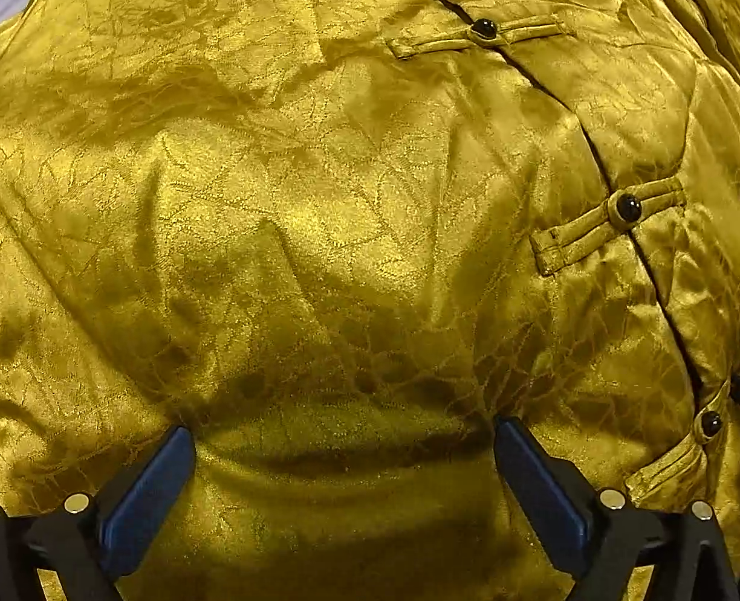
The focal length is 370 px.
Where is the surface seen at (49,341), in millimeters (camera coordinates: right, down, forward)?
(-105, 12, 88)

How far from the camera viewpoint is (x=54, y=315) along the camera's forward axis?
9.0 centimetres

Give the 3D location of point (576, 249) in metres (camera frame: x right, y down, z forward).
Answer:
(0.072, -0.018, 0.114)

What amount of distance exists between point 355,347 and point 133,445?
76 millimetres

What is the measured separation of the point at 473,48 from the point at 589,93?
0.053 meters

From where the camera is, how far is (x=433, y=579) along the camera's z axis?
9.7 cm

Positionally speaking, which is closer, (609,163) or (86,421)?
(86,421)

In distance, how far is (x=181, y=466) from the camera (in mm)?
86

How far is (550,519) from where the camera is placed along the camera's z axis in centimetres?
6.9

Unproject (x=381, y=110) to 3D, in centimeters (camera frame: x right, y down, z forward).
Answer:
(0.5, -6.6, 11.7)

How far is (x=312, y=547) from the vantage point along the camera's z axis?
0.309 feet

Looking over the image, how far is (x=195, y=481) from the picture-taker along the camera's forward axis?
0.306ft

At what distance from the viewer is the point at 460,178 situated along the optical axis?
11.3 cm

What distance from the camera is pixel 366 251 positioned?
10.5 cm

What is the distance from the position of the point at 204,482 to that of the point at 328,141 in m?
0.114

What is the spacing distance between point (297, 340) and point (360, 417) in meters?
0.028

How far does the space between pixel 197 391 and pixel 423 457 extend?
2.72 inches

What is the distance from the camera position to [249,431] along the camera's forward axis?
9.7 centimetres

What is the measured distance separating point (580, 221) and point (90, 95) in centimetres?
19.2
